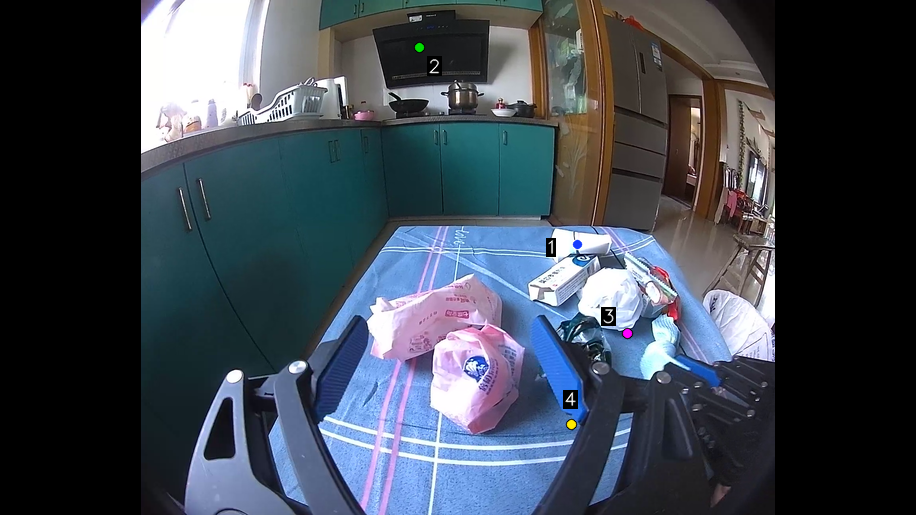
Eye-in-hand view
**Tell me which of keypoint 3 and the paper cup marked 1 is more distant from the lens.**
The paper cup marked 1

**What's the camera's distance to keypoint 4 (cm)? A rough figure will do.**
Around 14 centimetres

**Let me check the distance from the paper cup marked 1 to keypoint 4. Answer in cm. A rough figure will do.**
Around 25 centimetres

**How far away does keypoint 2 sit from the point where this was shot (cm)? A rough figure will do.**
Around 139 centimetres

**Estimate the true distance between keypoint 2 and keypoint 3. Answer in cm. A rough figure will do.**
Around 213 centimetres

